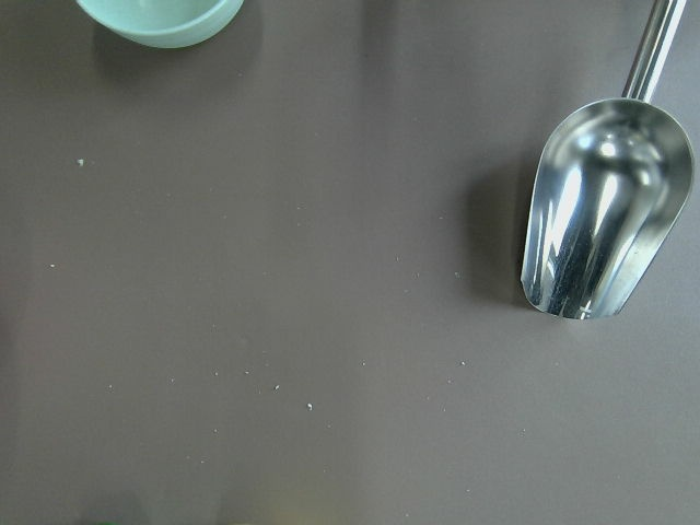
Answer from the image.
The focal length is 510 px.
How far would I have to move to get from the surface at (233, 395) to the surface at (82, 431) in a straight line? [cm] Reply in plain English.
Somewhere around 11 cm.
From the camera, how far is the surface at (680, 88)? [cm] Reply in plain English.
That's 37 cm.
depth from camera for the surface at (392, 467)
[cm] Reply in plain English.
It's about 35 cm away.
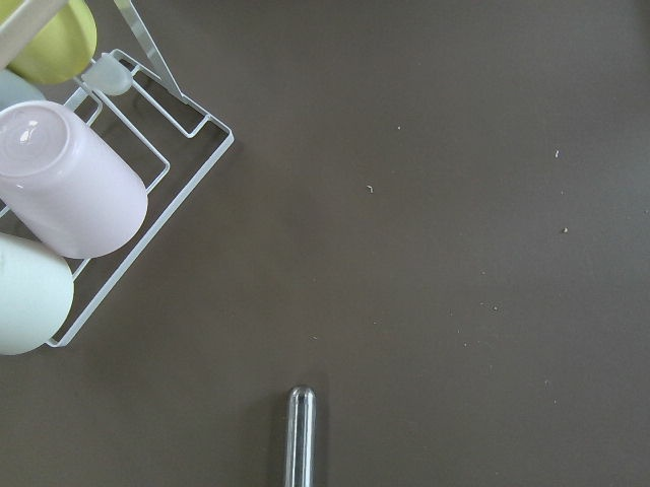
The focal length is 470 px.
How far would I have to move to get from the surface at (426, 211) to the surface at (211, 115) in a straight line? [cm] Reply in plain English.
Somewhere around 21 cm.
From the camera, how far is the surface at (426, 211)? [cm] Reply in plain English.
That's 42 cm.
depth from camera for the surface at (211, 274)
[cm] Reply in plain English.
It's about 40 cm away.
